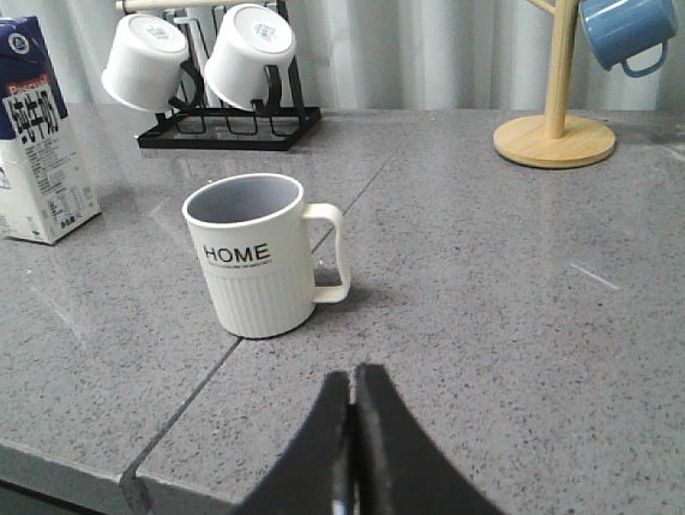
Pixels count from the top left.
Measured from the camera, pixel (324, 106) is 858 mm away.
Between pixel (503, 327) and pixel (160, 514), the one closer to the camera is pixel (160, 514).
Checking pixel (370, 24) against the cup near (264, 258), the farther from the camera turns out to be pixel (370, 24).
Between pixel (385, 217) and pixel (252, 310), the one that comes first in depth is pixel (252, 310).
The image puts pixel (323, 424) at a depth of 91 mm.
